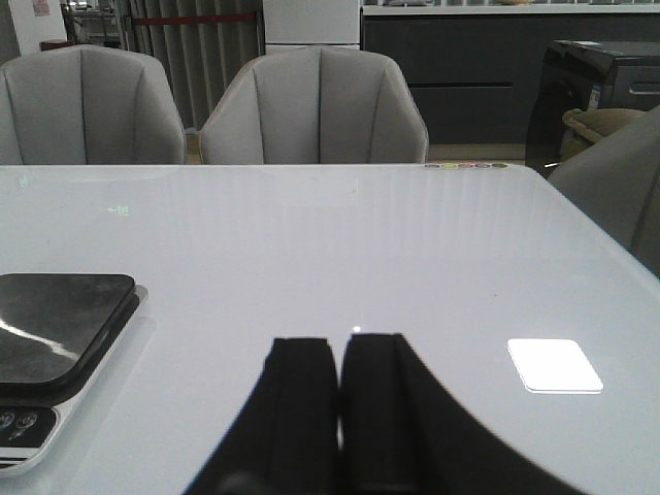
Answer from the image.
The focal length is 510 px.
viewer distance to the surface at (173,246) ... 58.7 cm.
est. distance the surface at (77,281) to the surface at (448,337) ... 32.1 cm.
the surface at (658,149) depth value ... 71.0 cm.
the surface at (398,428) depth (from camera) ... 8.4 cm.
the surface at (564,251) → the surface at (658,149) length ... 28.0 cm.
the surface at (448,337) camera distance ... 42.7 cm.
